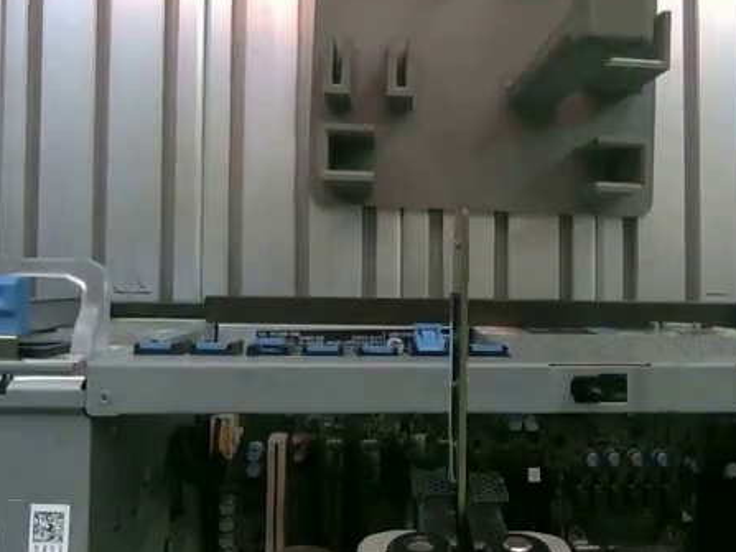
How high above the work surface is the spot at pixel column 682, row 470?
~18 mm.
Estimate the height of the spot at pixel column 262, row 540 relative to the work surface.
~19 mm.
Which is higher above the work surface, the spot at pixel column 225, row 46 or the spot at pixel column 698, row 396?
The spot at pixel column 698, row 396.
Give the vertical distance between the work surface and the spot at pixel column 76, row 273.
~134 mm.
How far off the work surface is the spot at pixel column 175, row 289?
~0 mm.
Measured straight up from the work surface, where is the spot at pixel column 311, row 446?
~18 mm.
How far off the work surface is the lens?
~388 mm.
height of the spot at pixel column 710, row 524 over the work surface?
~17 mm.
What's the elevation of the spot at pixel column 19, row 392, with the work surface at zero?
~167 mm.
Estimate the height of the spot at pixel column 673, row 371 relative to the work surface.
~168 mm.
